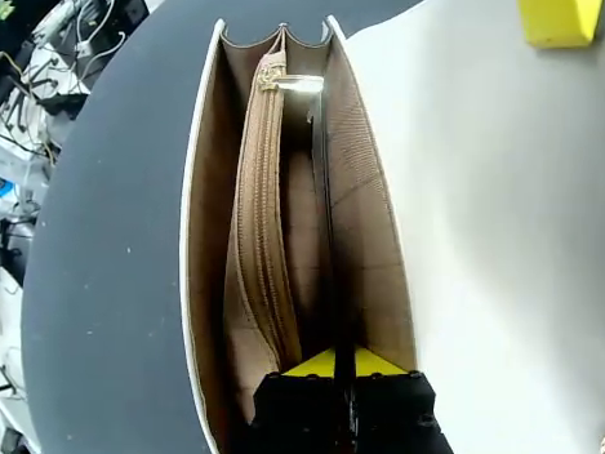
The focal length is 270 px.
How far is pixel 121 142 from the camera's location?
0.677 feet

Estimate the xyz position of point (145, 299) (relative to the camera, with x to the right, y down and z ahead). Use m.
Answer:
(-0.124, 0.053, 0.181)

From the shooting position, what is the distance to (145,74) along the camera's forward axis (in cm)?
22.3

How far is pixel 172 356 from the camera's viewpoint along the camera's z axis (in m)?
0.17

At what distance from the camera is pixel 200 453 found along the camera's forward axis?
0.513 ft

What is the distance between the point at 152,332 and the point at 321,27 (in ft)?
1.07

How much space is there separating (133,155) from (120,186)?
29 millimetres

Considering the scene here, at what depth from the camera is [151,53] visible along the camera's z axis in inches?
9.03

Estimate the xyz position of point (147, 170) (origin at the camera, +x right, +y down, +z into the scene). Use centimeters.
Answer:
(-13.2, -4.8, 20.1)

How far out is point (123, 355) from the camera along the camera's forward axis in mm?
171

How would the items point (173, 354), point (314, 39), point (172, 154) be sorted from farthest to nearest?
point (314, 39)
point (172, 154)
point (173, 354)

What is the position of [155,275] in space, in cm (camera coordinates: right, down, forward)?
(-11.4, 3.4, 18.5)

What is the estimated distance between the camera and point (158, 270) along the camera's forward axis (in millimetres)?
186

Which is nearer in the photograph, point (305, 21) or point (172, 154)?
point (172, 154)

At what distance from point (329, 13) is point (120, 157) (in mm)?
266

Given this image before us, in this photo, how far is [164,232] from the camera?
191 mm

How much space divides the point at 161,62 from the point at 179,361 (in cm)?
28.6

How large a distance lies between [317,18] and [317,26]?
16 mm

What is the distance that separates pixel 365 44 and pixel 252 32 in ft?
0.39

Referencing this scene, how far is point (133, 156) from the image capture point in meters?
0.20

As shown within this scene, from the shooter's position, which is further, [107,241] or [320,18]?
[320,18]

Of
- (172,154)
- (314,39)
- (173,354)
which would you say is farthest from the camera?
(314,39)
